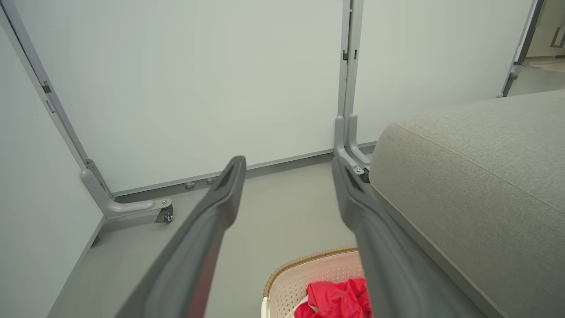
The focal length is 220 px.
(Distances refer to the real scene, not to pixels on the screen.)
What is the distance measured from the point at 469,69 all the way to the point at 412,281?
1.35m

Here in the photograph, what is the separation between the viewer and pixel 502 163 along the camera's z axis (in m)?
0.39

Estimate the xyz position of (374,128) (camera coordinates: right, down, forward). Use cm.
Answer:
(42.5, -10.8, 100.9)

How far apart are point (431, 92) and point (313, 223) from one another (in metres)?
0.84

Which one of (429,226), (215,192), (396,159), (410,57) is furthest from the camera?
(410,57)

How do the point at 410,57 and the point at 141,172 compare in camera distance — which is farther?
the point at 410,57

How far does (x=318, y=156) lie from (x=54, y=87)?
3.285ft

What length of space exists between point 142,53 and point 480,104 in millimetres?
1015

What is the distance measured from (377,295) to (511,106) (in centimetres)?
79.6

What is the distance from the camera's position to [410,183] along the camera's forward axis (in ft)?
1.76

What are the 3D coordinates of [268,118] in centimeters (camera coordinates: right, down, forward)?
(-5.5, -13.1, 84.9)

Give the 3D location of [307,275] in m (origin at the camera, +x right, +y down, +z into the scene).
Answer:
(0.055, 0.271, 0.469)

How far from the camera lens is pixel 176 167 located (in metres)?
0.83

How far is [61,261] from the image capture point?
0.49 meters

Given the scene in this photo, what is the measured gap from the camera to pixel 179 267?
58mm

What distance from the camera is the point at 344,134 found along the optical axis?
3.185 ft

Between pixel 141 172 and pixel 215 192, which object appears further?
pixel 141 172

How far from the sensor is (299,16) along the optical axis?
2.357ft

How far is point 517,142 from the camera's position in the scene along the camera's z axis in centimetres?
41.6

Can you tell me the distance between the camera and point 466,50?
956 millimetres

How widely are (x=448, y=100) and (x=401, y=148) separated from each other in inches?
29.37

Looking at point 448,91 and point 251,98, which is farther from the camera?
point 448,91

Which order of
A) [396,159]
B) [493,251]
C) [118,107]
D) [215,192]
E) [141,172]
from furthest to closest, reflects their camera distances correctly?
[141,172]
[118,107]
[396,159]
[493,251]
[215,192]
